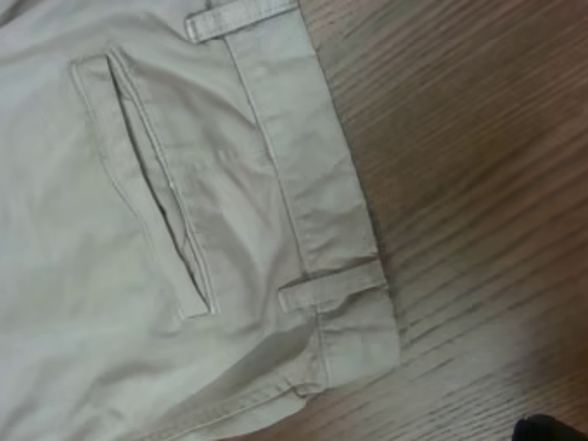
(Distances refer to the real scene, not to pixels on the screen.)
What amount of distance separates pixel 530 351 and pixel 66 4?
0.992 feet

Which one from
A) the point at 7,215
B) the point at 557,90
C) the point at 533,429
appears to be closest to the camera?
the point at 533,429

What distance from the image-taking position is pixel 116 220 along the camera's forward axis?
284 mm

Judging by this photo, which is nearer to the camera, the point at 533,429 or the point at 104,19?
the point at 533,429

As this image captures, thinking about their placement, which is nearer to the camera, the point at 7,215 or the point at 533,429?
the point at 533,429

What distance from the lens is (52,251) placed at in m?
0.294

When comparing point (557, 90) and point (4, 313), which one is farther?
point (4, 313)

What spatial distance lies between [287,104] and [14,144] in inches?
5.80

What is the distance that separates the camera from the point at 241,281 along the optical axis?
287 mm

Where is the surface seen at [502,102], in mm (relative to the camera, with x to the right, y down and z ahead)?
(98, -55, 276)

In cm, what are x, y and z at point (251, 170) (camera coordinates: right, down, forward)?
(-2.3, -2.6, 29.5)

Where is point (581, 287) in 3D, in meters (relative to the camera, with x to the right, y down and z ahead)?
(0.143, 0.034, 0.291)

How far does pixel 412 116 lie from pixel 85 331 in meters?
0.206

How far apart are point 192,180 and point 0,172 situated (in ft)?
0.345

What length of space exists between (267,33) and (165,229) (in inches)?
4.32

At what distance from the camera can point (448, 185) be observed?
287mm

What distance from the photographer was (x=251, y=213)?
29.4 cm

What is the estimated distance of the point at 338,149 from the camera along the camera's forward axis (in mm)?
288

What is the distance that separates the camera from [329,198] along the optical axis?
0.289m

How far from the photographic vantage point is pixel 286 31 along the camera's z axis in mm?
279

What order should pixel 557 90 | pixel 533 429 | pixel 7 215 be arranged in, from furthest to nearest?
pixel 7 215
pixel 557 90
pixel 533 429

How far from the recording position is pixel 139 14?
0.931 ft

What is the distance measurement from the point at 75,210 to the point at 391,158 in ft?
0.543
